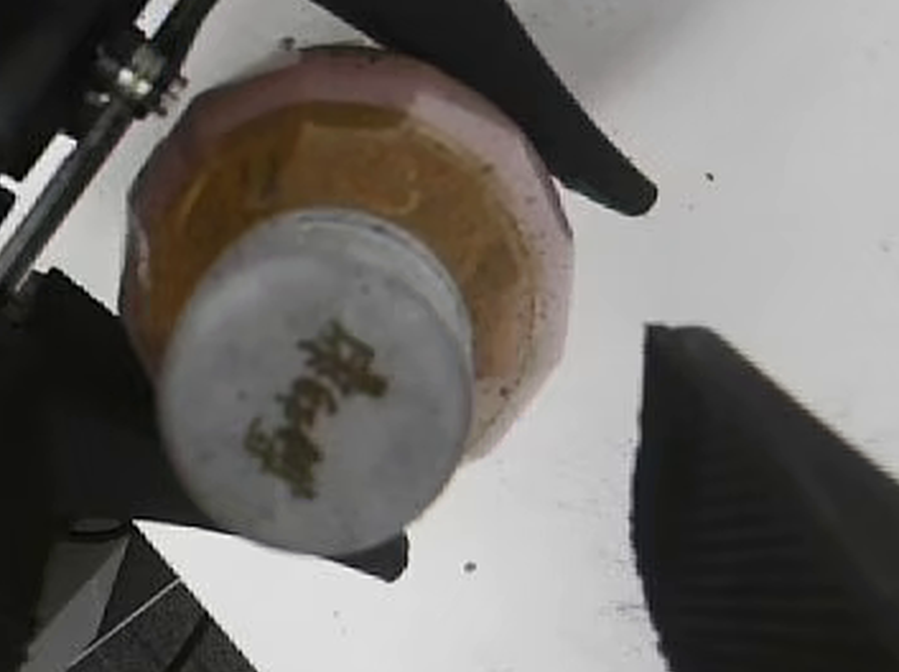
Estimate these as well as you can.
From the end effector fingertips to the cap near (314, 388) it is 1.6 centimeters.
